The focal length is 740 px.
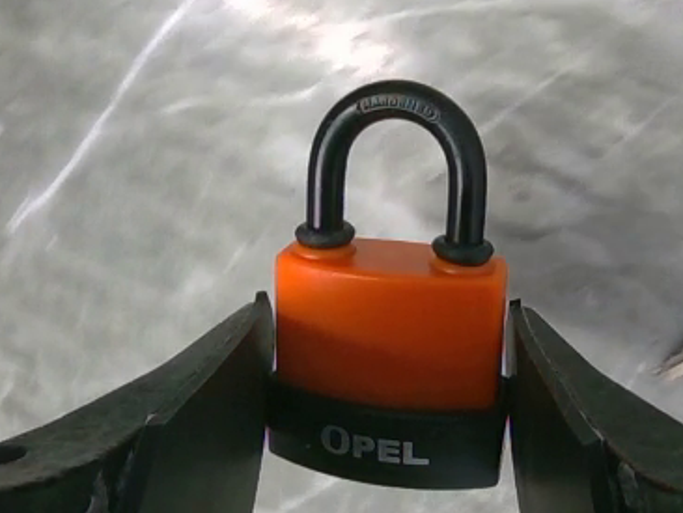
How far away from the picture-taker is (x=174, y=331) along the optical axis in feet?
0.78

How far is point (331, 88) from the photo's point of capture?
0.18m

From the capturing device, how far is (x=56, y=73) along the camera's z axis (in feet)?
0.69

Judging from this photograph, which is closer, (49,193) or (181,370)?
(181,370)

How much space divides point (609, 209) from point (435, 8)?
0.06 metres

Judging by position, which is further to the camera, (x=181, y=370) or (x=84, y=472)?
(x=181, y=370)

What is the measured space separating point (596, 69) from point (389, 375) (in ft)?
0.27

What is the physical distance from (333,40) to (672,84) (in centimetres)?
7.9

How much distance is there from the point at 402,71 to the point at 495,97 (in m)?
0.02

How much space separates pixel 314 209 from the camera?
0.13 meters

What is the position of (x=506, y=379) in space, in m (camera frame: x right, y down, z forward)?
(0.030, 0.022, 0.131)

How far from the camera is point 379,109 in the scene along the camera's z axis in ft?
0.40

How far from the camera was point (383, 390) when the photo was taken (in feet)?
0.43

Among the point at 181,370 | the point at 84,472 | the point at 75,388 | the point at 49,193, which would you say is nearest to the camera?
the point at 84,472

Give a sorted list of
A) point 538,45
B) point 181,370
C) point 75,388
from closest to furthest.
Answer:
point 181,370, point 538,45, point 75,388

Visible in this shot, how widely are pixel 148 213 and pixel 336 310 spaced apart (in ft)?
0.36

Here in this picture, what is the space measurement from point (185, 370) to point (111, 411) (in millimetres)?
15

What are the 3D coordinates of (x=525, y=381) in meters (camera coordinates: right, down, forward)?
(0.028, 0.019, 0.111)

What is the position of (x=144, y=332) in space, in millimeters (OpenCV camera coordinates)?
(-62, 24, 242)

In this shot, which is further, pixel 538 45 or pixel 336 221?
pixel 538 45

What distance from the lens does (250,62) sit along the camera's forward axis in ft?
0.61

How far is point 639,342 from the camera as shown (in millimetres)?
181

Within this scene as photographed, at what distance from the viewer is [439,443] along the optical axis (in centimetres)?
12.8
